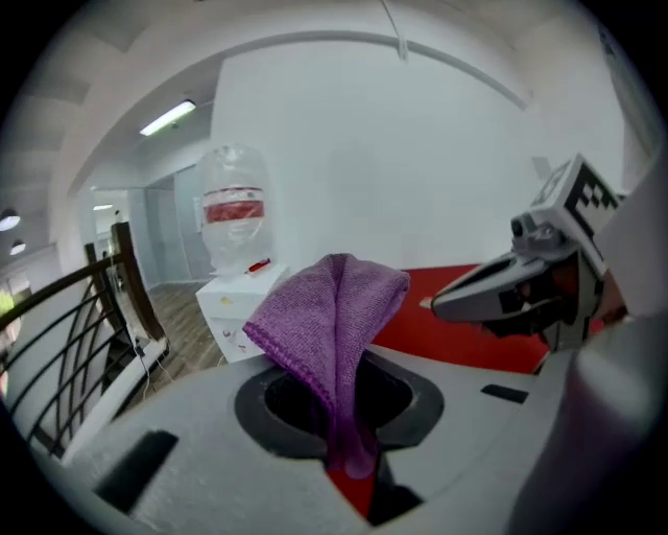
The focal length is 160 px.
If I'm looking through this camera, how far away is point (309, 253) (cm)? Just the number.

76.1

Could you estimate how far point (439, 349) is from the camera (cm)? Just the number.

30.9

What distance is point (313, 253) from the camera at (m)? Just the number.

0.762

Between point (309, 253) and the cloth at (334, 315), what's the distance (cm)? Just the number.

68.4

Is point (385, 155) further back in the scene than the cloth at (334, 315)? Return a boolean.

true

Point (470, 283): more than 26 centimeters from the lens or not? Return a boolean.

false

